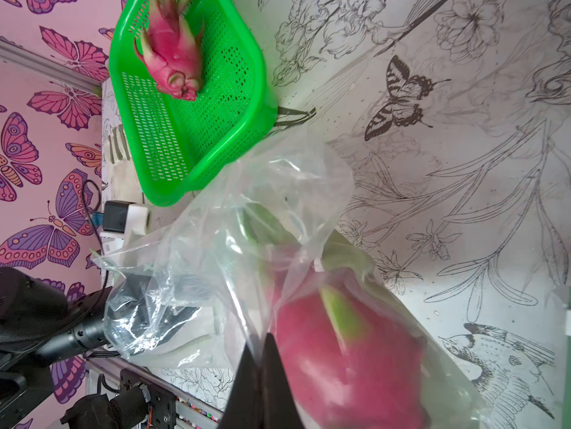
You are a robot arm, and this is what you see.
Looking through the camera, pixel x=503, y=418 is about 247 millimetres away.
The camera depth at pixel x=438, y=158 is 273 millimetres.
Measured from the camera, pixel x=34, y=111 is 584 millimetres away.
The z-distance from the camera to pixel x=539, y=107 is 239 millimetres.
Pixel x=93, y=205 sits 700 millimetres from the camera.
